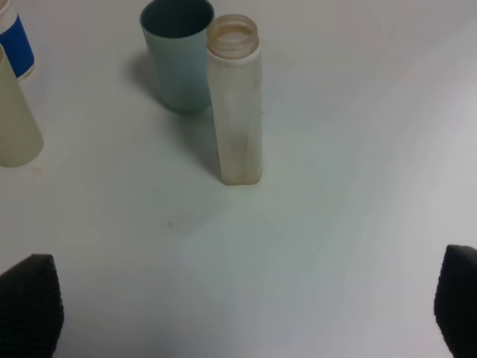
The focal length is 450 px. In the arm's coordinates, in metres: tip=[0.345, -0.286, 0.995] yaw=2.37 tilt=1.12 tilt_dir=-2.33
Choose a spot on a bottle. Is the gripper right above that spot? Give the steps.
Bottle: at (238, 112)
Spot straight below the gripper: below the picture
Gap right in the picture ~ 0.001 m
Gap up in the picture ~ 0.206 m
Picture right, in the arm's axes = (cos(yaw), sin(yaw)) = (cos(2.37), sin(2.37)) = (-0.717, 0.697)
Picture up, in the arm's axes = (-sin(yaw), cos(yaw)) = (-0.697, -0.717)
Move = gap right * picture right + gap up * picture up = 0.001 * (-0.717, 0.697) + 0.206 * (-0.697, -0.717) = (-0.144, -0.147) m
New position = tip + move = (0.345, -0.286) + (-0.144, -0.147) = (0.201, -0.433) m
Distance to move = sqrt((-0.144)**2 + (-0.147)**2) = 0.206 m
Lined up (within 0.02 m)? 0.206 >= 0.02, so no
